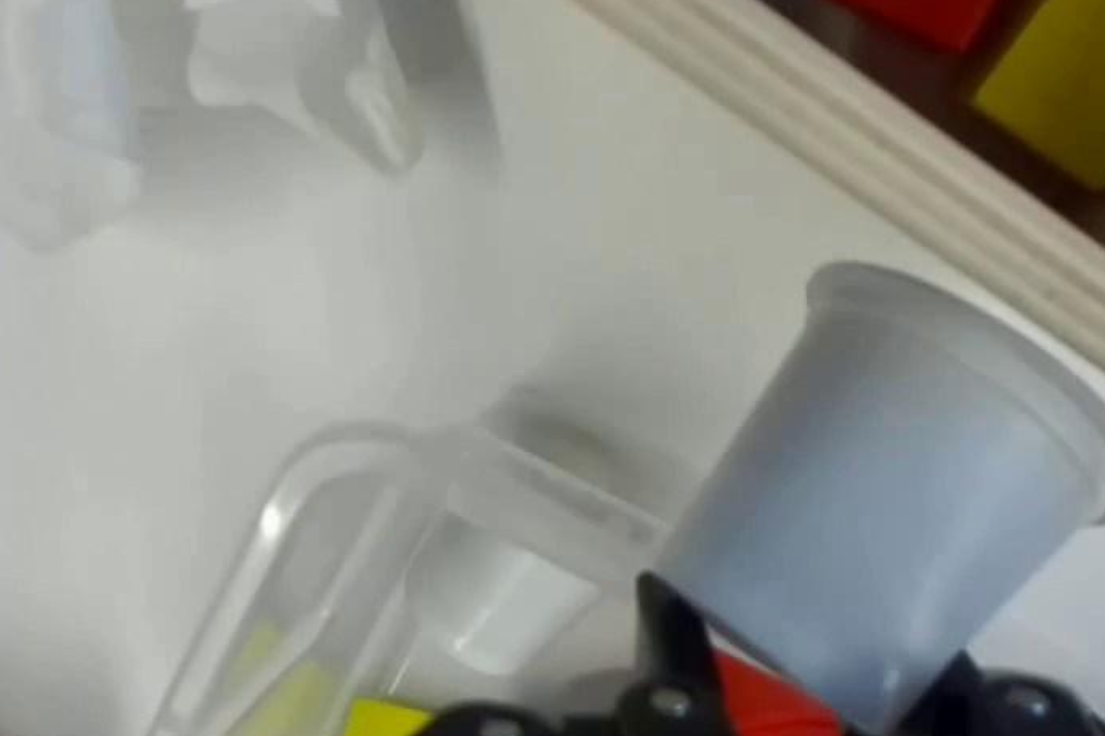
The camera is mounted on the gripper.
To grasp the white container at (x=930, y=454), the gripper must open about 4.0 cm.
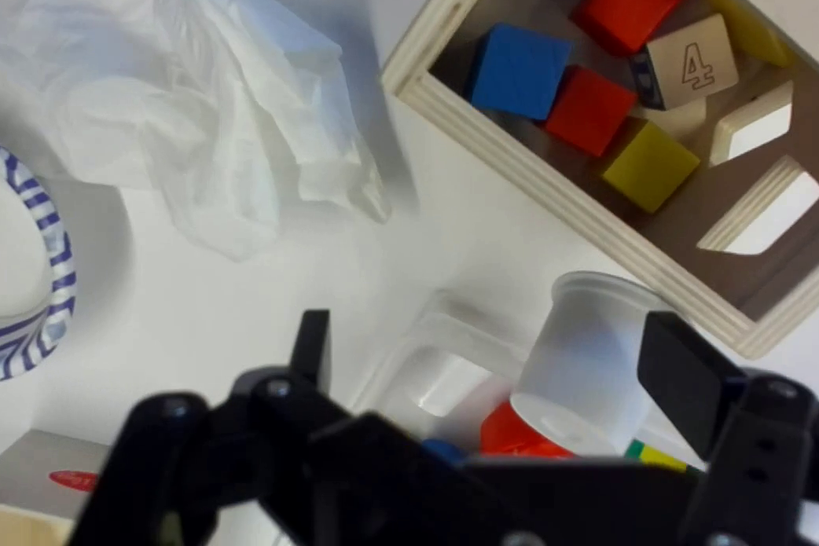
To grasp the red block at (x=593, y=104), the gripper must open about 3.4 cm.
